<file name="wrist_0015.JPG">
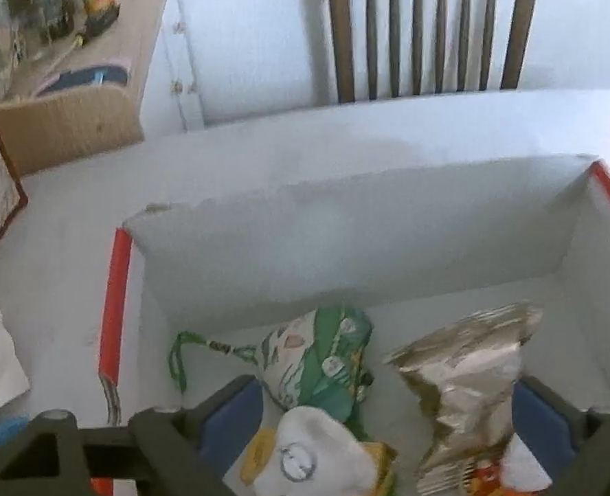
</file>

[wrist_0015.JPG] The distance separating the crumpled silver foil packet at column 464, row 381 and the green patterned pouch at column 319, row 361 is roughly 78 millimetres.
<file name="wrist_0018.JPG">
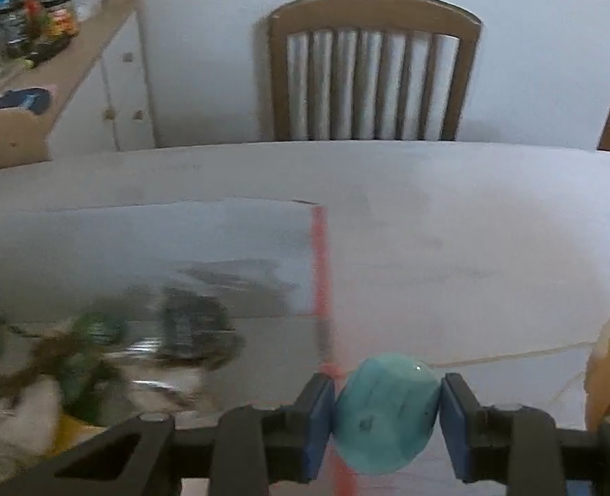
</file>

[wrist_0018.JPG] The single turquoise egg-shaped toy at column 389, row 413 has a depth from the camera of 137 millimetres.
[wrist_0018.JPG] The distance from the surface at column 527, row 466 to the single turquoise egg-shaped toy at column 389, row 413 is 64 millimetres.
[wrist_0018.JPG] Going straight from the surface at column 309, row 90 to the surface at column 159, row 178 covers 647 millimetres.
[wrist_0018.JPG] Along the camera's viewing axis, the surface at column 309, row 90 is 1102 millimetres out.
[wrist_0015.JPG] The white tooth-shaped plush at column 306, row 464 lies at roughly 216 millimetres from the camera.
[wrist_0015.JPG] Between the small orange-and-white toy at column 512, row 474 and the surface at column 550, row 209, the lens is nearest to the small orange-and-white toy at column 512, row 474.
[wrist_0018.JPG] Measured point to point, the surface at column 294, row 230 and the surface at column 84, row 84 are 573 millimetres apart.
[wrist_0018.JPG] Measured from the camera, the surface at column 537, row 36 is 1143 millimetres away.
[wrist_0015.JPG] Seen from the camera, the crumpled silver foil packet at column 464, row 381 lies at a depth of 247 millimetres.
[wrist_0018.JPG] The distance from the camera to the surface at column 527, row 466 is 75 millimetres.
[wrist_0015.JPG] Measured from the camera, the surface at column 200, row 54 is 1088 millimetres away.
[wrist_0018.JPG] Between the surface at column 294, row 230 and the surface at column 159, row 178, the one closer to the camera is the surface at column 294, row 230.
